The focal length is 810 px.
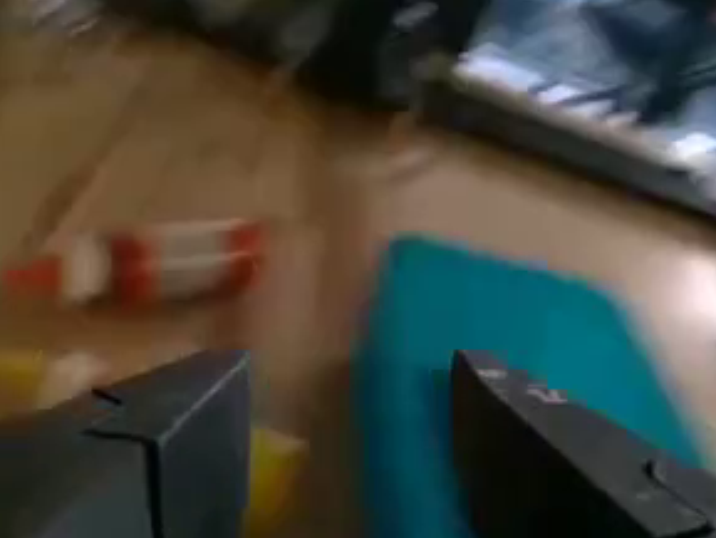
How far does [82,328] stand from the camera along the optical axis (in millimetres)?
346

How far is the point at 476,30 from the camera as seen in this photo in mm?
1000

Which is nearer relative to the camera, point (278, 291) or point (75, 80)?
point (278, 291)

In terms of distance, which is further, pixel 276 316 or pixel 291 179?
pixel 291 179

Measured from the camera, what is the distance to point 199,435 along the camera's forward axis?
7.8cm

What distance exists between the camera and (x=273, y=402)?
356 millimetres

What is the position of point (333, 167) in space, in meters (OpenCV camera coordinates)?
(-0.018, -0.071, 0.553)

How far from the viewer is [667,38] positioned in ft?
9.42

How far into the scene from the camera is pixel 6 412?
297 millimetres

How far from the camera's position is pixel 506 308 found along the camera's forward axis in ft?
1.21

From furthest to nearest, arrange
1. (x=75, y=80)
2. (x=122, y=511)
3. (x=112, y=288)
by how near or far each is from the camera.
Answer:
1. (x=75, y=80)
2. (x=112, y=288)
3. (x=122, y=511)

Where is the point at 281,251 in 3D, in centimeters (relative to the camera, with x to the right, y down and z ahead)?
(-4.4, -1.0, 44.9)

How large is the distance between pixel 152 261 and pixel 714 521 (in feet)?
1.03

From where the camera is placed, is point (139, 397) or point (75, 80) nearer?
point (139, 397)

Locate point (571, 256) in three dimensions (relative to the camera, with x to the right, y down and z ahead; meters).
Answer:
(0.147, -0.009, 0.573)

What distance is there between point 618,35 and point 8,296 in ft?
10.37

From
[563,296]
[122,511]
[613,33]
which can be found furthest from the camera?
[613,33]

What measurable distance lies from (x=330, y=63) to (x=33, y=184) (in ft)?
1.00

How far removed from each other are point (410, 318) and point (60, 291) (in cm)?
15.1

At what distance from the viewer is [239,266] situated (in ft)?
1.25

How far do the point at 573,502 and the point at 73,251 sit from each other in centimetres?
30.3

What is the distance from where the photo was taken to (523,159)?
68.2cm

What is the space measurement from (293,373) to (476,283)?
9.4cm
